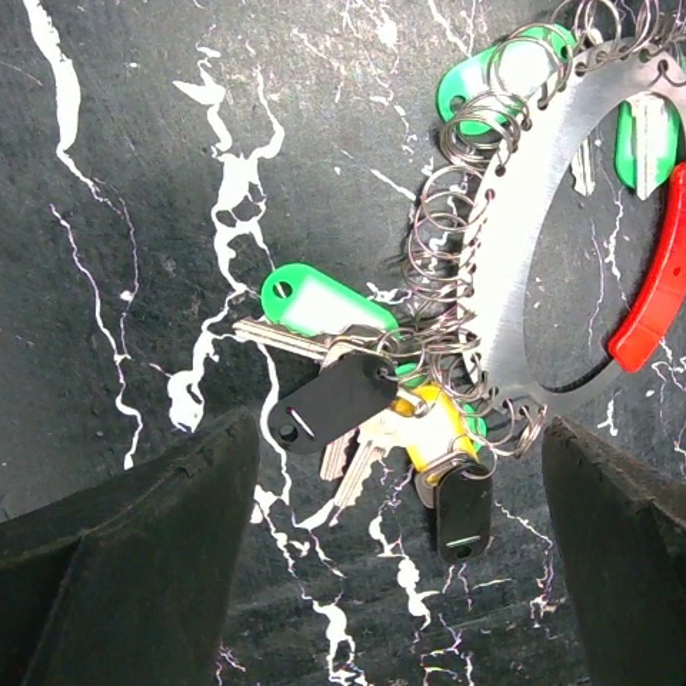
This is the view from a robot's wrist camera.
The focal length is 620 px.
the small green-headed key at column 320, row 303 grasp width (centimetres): 1.8
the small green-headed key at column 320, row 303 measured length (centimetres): 3.7
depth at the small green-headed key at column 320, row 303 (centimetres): 19.8
